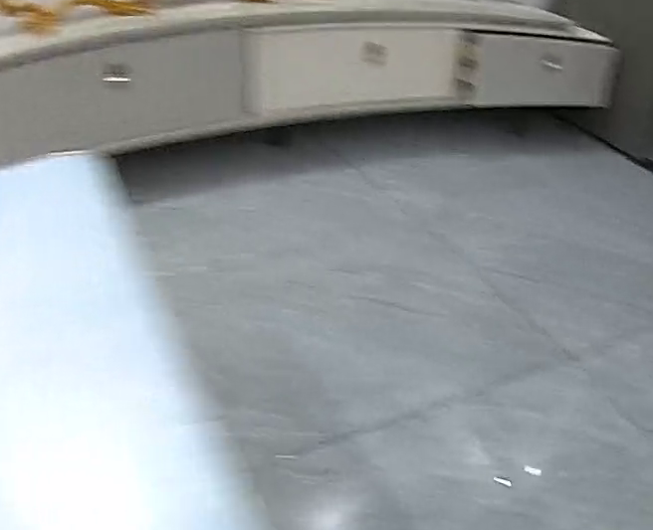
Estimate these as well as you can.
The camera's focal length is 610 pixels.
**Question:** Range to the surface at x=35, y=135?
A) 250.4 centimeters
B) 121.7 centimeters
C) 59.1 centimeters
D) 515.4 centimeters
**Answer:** B

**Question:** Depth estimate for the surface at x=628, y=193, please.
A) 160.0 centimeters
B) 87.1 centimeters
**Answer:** A

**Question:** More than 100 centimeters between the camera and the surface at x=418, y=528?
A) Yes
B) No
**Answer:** B

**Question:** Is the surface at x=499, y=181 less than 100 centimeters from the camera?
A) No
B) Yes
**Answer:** A

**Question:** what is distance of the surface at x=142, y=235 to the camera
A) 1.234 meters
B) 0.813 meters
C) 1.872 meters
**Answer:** A

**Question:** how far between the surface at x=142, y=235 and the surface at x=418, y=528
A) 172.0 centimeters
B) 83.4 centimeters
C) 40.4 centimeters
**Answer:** B

